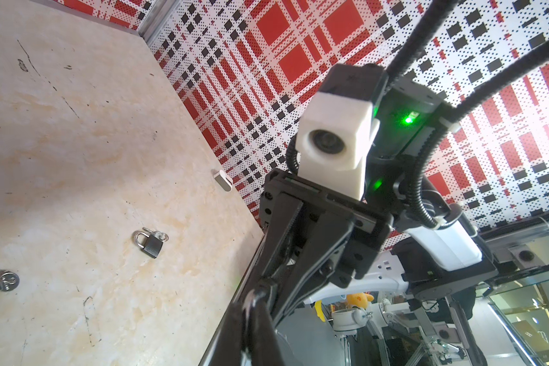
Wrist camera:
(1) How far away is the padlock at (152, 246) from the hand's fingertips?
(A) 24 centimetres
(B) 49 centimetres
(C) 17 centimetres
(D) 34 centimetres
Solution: D
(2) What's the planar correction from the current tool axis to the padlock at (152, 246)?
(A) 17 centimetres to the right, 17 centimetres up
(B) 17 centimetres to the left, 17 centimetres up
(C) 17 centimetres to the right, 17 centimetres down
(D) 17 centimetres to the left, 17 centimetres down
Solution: D
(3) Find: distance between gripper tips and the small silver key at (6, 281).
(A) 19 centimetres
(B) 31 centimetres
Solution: B
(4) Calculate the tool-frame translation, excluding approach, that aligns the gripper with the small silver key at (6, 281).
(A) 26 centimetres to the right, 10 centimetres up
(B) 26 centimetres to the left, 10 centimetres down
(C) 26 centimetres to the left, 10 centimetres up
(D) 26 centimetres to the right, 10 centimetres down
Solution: B
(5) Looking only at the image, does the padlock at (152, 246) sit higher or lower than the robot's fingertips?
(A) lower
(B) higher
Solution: B
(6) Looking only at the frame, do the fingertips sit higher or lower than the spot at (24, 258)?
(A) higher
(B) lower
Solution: B
